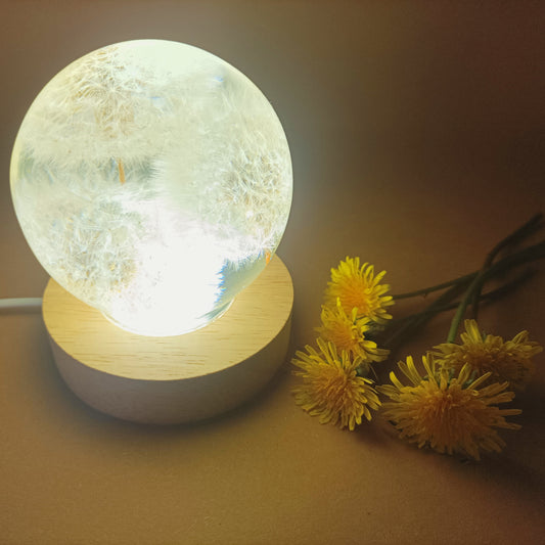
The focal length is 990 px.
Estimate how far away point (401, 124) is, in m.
0.437
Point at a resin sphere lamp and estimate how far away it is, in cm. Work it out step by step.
Pixel: (157, 230)
Opposite edges: (133, 43), (185, 420)
Size in the image = √((185 − 133)² + (420 − 43)²) = 381 px
True size ≈ 10.8 cm
Depth = focal length × true size / size in the image = 990 × 10.8 / 381 = 28.1 cm
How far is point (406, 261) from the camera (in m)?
0.386
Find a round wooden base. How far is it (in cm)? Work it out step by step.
Pixel: (174, 360)
Opposite edges: (57, 366), (288, 339)
Size in the image = √((288 − 57)² + (366 − 339)²) = 233 px
True size ≈ 7.4 cm
Depth = focal length × true size / size in the image = 990 × 7.4 / 233 = 31.4 cm
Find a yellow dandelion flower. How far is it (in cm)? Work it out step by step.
Pixel: (448, 409)
Opposite edges: (377, 389), (518, 427)
Size in the image = √((518 − 377)² + (427 − 389)²) = 146 px
True size ≈ 4.2 cm
Depth = focal length × true size / size in the image = 990 × 4.2 / 146 = 28.5 cm
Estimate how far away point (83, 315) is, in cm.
32.8
